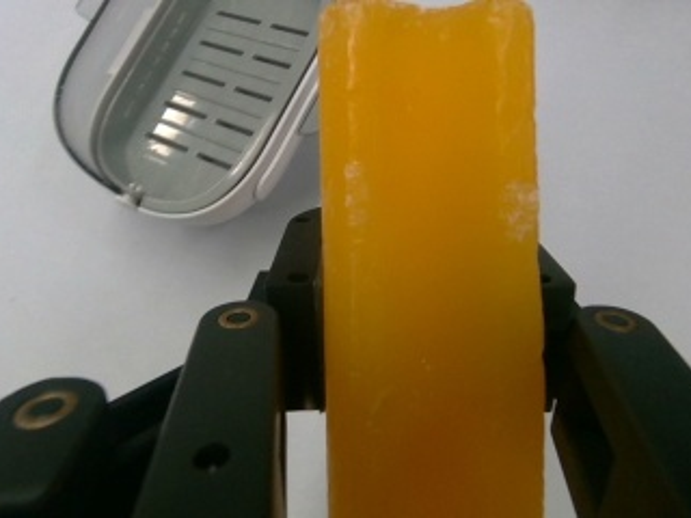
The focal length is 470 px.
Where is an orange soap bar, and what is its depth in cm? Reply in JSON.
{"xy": [435, 329], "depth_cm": 7.3}
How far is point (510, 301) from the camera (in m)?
0.07
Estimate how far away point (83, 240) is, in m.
0.23
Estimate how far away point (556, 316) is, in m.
0.08
